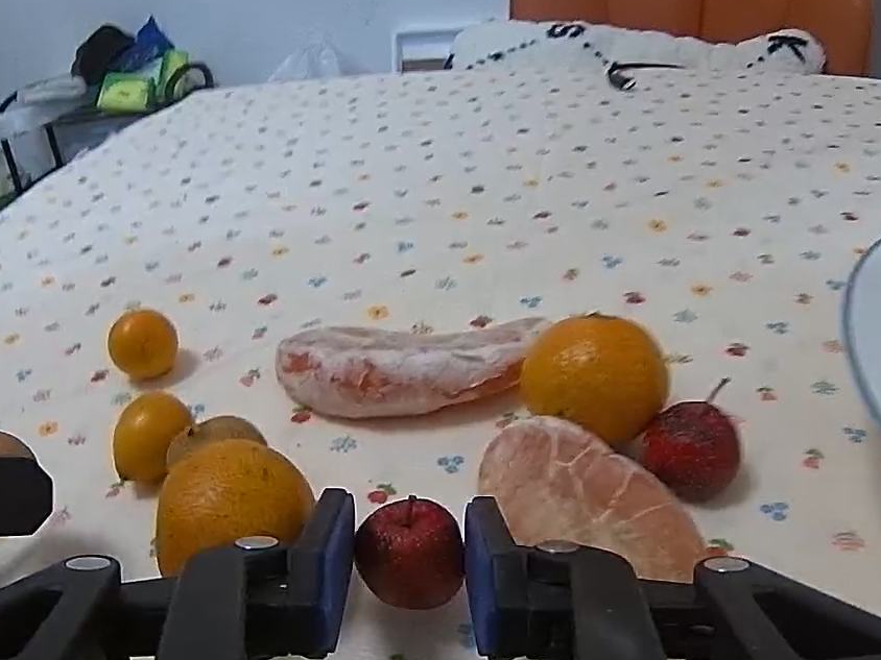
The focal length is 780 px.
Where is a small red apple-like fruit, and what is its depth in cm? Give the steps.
Position in the image: (406, 551)
Opposite edges: (408, 497), (408, 609)
Apparent size = 609 - 497 = 112 px
Real size ~ 1.9 cm
Depth = focal length * real size / apparent size = 780 * 1.9 / 112 = 13.2 cm
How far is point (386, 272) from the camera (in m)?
0.32
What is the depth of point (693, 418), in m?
0.19
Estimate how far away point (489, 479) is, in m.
0.19
